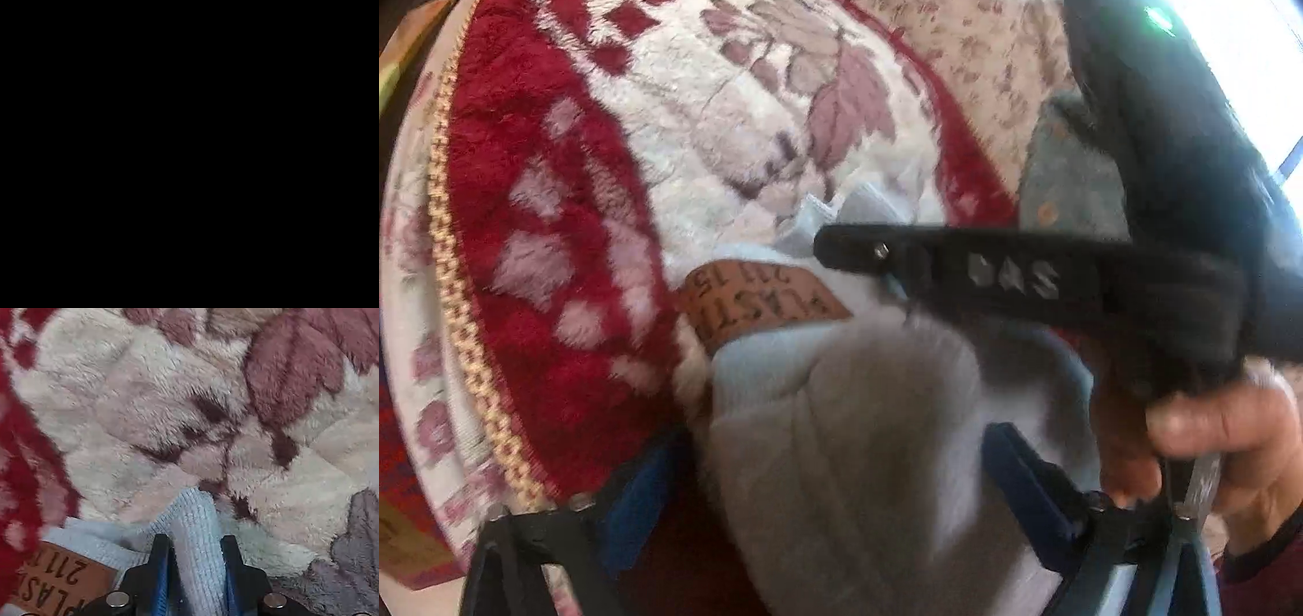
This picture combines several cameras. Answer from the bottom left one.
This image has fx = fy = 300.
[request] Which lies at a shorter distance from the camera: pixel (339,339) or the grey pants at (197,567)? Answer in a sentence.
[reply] Checking pixel (339,339) against the grey pants at (197,567), the one with less depth is the grey pants at (197,567).
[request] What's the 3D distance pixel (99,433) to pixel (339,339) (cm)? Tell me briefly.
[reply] Straight-line distance, pixel (99,433) to pixel (339,339): 13.6 cm.
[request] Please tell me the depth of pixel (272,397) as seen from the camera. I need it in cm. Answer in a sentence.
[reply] Judging by eye, pixel (272,397) is 14.0 cm from the camera.
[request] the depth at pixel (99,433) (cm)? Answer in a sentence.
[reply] From the lens, pixel (99,433) is about 14.8 cm away.
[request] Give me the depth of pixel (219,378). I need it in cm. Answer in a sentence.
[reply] Relative to the camera, pixel (219,378) sits at a depth of 13.8 cm.
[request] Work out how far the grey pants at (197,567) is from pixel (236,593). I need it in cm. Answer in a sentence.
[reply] The grey pants at (197,567) and pixel (236,593) are 2.0 cm apart.
